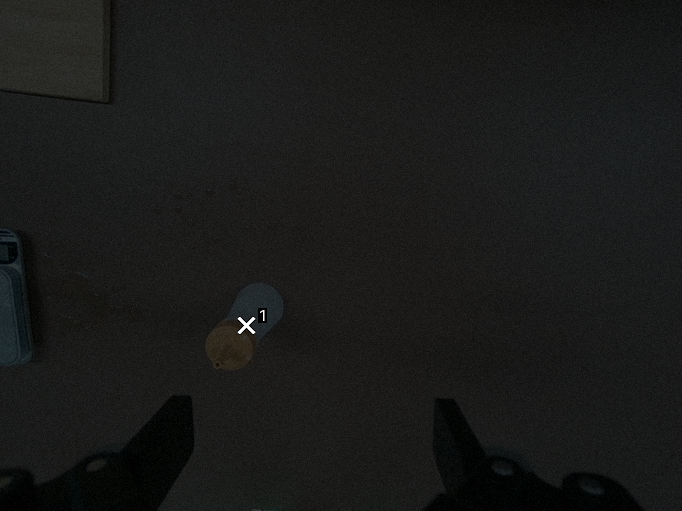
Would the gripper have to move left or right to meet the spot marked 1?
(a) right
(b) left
b
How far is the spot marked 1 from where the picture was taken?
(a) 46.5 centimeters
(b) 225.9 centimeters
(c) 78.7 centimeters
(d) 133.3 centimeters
a
